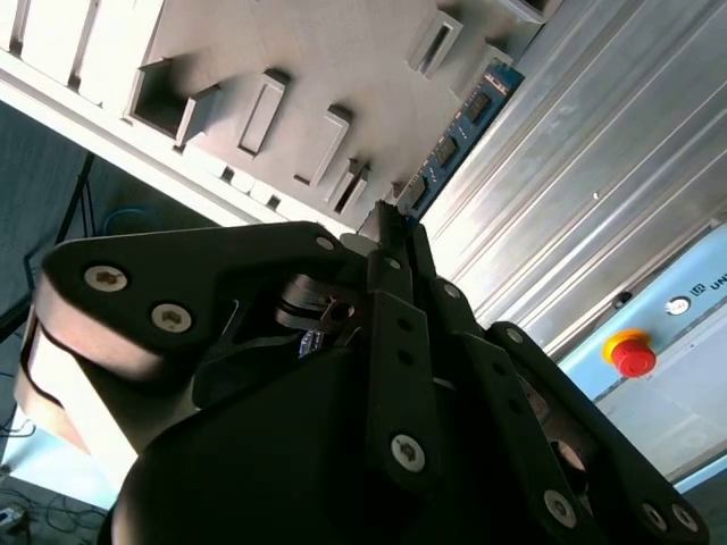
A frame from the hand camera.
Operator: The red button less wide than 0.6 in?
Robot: nope
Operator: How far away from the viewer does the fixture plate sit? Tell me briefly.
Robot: Maybe 11.2 in.
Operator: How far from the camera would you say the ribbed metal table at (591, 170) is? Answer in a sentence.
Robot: It's 12.6 in away.
